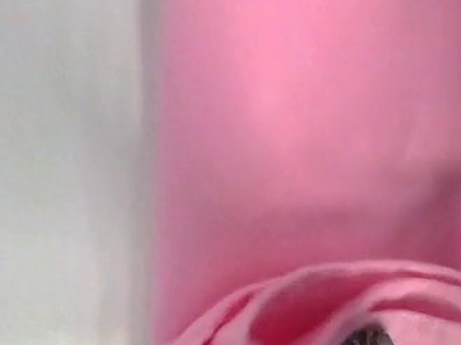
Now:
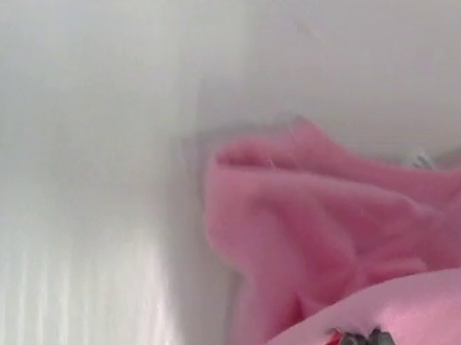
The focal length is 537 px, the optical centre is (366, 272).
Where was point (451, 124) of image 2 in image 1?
out of view
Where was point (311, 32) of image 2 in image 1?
out of view
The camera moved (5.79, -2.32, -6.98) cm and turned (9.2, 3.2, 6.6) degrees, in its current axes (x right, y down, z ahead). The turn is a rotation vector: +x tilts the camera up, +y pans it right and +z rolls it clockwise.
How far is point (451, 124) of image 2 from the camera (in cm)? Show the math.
Same point in image 1: out of view, so can't triangulate
Depth ≈ 24.5 cm
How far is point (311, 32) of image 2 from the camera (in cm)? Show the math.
Same point in image 1: out of view, so can't triangulate
Depth ≈ 19.5 cm
